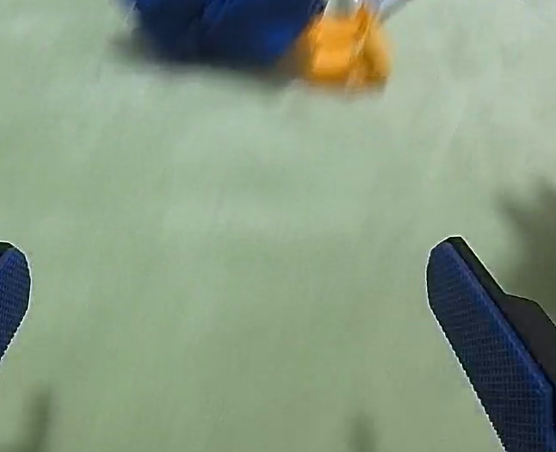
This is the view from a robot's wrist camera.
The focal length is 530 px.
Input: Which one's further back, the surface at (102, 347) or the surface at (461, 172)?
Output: the surface at (461, 172)
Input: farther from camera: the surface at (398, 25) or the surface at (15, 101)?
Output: the surface at (398, 25)
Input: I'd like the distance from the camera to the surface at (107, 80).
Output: 9.3 inches
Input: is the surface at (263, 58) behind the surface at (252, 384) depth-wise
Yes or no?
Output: yes
